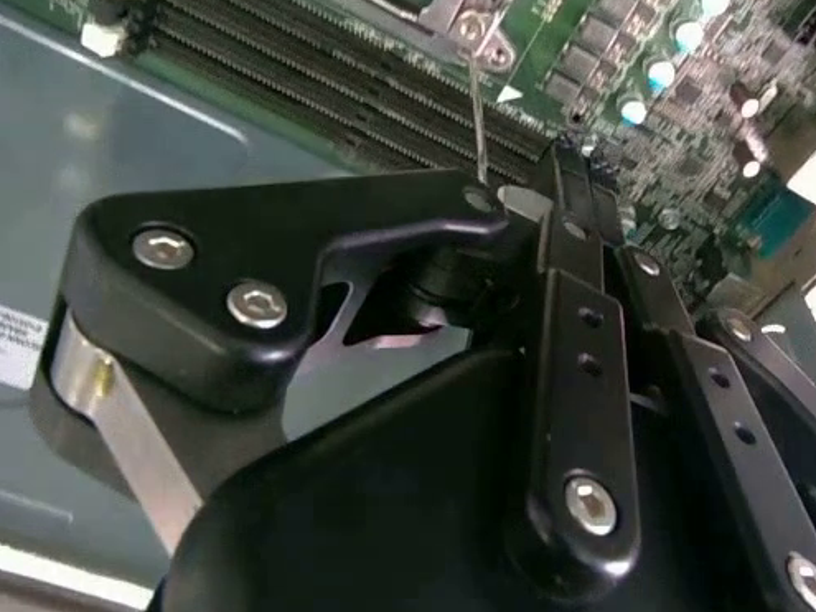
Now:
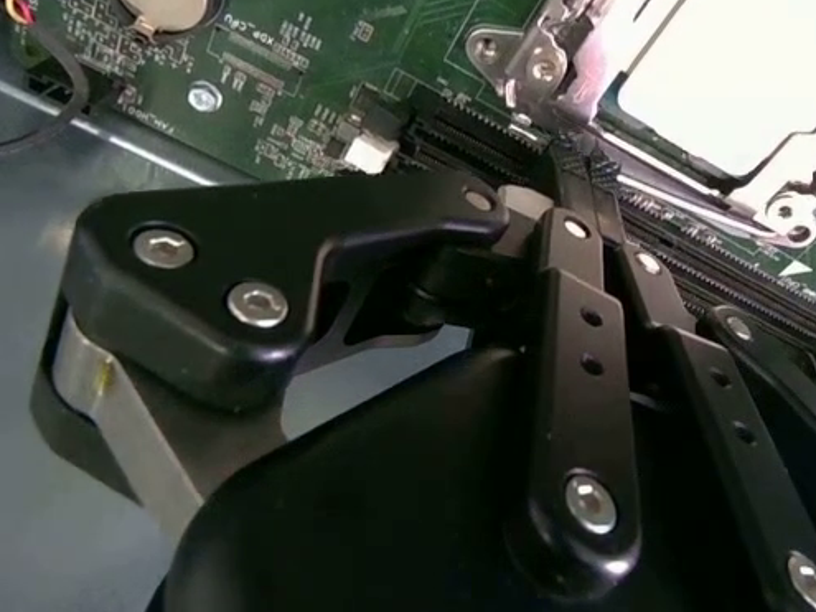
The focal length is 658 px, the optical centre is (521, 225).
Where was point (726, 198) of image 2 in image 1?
[421, 21]
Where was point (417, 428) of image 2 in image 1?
on the gripper
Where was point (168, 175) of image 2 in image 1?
out of view
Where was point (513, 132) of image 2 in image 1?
out of view
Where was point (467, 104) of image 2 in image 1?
out of view
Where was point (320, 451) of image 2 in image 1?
on the gripper
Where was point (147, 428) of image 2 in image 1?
on the gripper
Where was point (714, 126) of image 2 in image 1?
out of view
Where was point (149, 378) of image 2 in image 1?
on the gripper
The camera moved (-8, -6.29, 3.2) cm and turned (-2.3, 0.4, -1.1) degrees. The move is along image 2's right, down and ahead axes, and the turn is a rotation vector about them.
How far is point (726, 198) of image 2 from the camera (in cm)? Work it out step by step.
In image 1: (421, 21)
Lens distortion: small
Without the rotation = (421, 21) rotated by (2.3, -0.4, 1.1) degrees = (419, -11)
Shift in x = 419 - 726 = -307 px
Pixels from centre = 419 - 521 = -102 px
Depth = (focal length * move right - pixels from centre * move ahead) / shift = (658 * (-8) - (-102) * 3.2) / (-307) = (-5264 - (-326.4)) / (-307) = -4937.6 / (-307) = 16.1 cm
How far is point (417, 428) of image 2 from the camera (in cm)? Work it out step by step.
In image 1: it moves with the camera, so can't triangulate
Estimated depth ≈ 7.1 cm
